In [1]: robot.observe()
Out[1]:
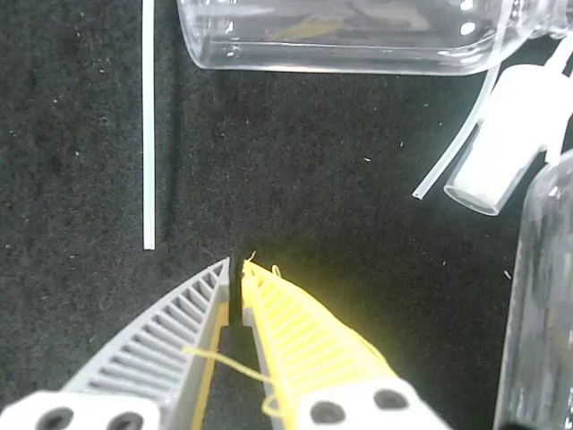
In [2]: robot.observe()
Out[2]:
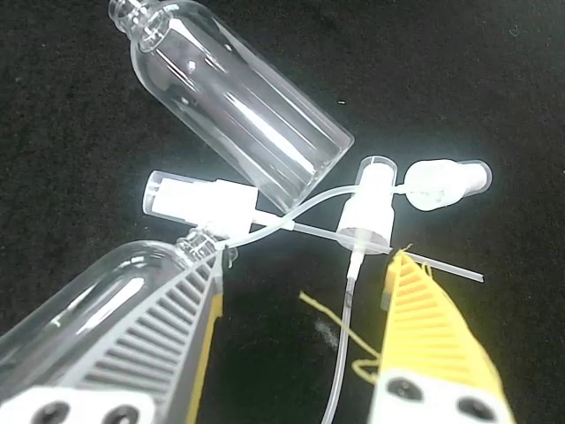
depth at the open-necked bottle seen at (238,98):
6.5 inches
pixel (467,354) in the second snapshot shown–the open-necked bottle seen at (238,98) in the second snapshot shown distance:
4.8 inches
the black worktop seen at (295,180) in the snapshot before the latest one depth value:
5.6 inches
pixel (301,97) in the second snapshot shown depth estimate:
6.7 inches
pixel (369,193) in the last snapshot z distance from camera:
7.1 inches
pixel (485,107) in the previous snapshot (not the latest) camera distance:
5.3 inches
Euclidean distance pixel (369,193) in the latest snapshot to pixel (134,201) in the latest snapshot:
4.0 inches
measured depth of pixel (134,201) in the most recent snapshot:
6.7 inches
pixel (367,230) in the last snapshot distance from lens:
6.7 inches
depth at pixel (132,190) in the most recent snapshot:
6.8 inches
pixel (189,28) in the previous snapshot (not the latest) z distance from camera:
5.5 inches
